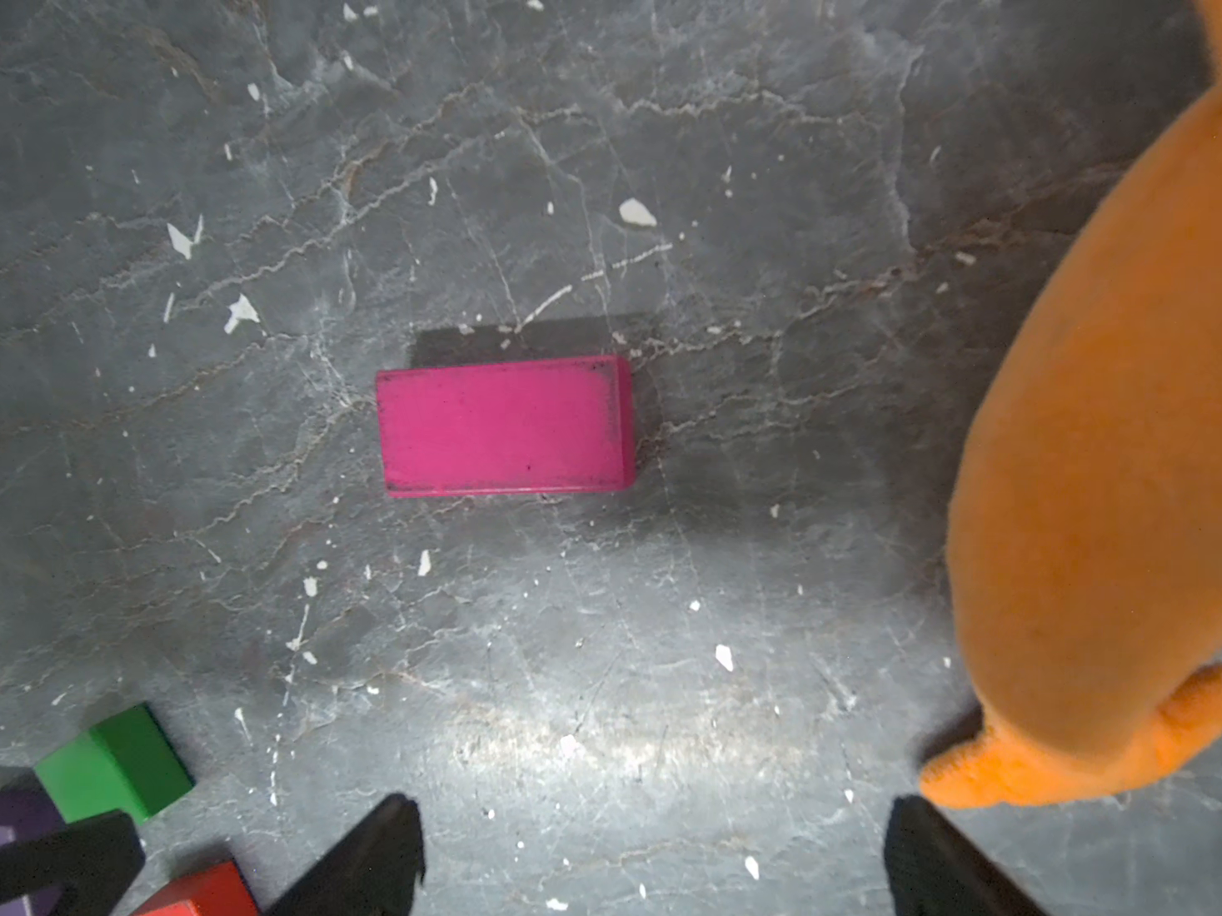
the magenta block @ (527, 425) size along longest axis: 6.1cm.
